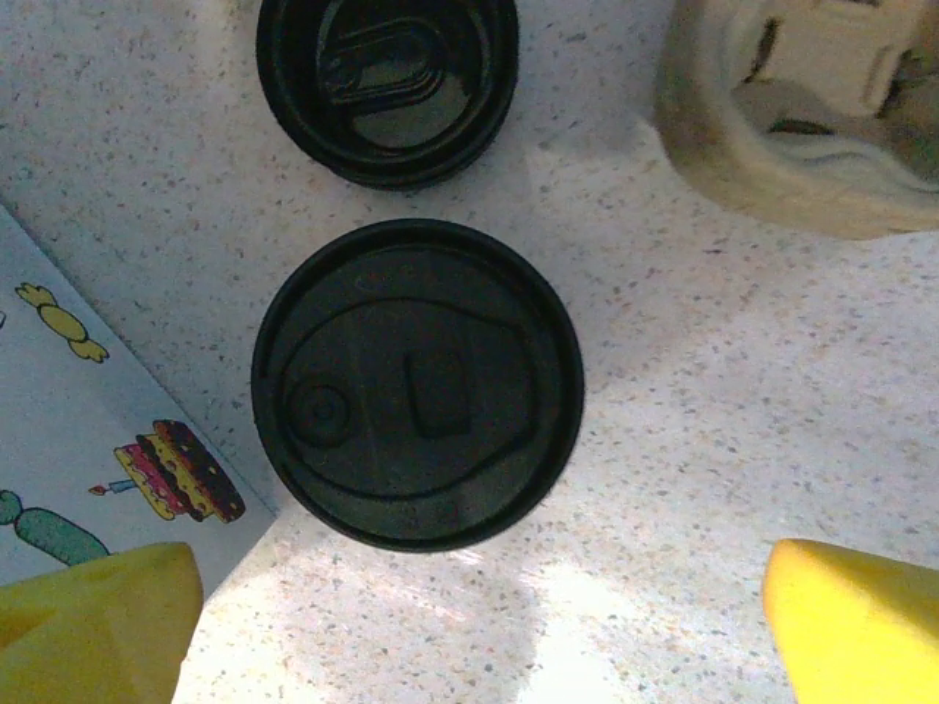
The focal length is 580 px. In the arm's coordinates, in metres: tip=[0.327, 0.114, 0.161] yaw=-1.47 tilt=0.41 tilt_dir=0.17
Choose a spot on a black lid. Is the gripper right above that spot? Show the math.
Black lid: pixel (418, 373)
Going straight down, the gripper lands at: (485, 492)
Error right in the image ≈ -0.016 m
Error up in the image ≈ 0.029 m
Image right, in the arm's axes = (cos(yaw), sin(yaw)) = (cos(-1.47), sin(-1.47)) = (0.101, -0.995)
Image up, in the arm's axes = (-sin(yaw), cos(yaw)) = (0.995, 0.101)
Move = error right * image right + error up * image up = -0.016 * (0.101, -0.995) + 0.029 * (0.995, 0.101) = (0.027, 0.019) m
Goal = tip + move = (0.327, 0.114) + (0.027, 0.019) = (0.354, 0.133) m
Distance to move = sqrt(0.027^2 + 0.019^2) = 0.033 m
Lined up (within 0.02 m)? 0.033 >= 0.02, so no
